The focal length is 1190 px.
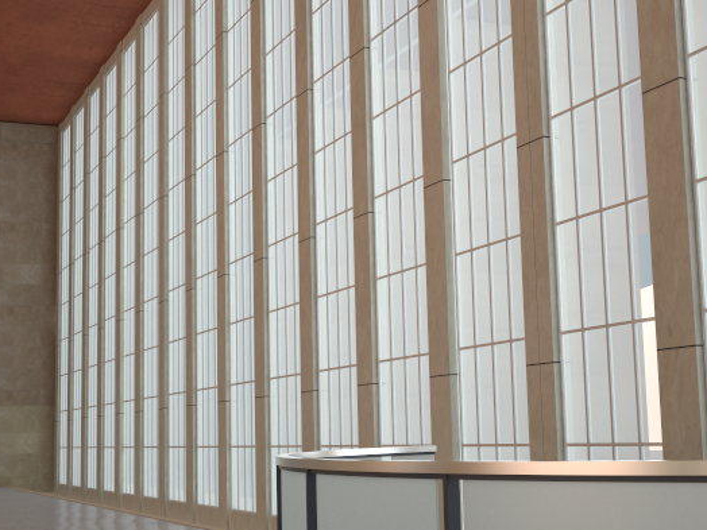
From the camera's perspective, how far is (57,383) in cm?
5725

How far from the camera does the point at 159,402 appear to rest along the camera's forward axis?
39495mm

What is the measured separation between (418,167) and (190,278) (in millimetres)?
15336

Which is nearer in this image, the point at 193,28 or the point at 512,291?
the point at 512,291

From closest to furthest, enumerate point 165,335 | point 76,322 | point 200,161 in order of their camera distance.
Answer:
point 200,161 → point 165,335 → point 76,322

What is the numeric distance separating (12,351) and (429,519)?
5186 cm

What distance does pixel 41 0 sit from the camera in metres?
42.6

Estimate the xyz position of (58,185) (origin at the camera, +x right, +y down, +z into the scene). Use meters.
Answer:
(-14.28, -3.86, 58.83)

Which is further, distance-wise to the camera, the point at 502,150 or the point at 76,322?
the point at 76,322

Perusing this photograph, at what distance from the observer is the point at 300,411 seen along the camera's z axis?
2809cm

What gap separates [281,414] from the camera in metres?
29.3

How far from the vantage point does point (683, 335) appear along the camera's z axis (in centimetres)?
1513

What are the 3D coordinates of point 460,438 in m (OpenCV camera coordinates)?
(1.87, 3.04, 20.76)

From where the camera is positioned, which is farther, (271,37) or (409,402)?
(271,37)

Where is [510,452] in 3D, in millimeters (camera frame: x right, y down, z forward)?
(2550, 3041, 19251)

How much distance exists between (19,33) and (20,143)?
45.0 feet

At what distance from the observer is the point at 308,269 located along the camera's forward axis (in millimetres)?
27497

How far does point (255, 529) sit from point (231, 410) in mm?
3764

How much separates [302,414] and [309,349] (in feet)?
5.02

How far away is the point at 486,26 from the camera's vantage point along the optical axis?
2048 cm

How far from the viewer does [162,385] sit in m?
39.3

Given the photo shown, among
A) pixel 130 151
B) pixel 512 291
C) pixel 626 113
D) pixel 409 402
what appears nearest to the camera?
pixel 626 113

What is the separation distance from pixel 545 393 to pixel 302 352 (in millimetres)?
10393
